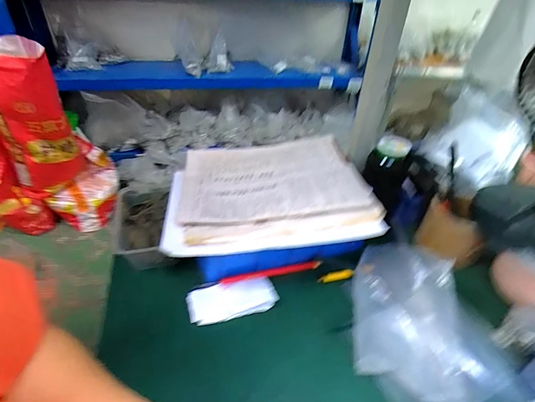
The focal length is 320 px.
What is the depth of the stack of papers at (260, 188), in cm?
49.0
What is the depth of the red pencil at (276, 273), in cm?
49.2
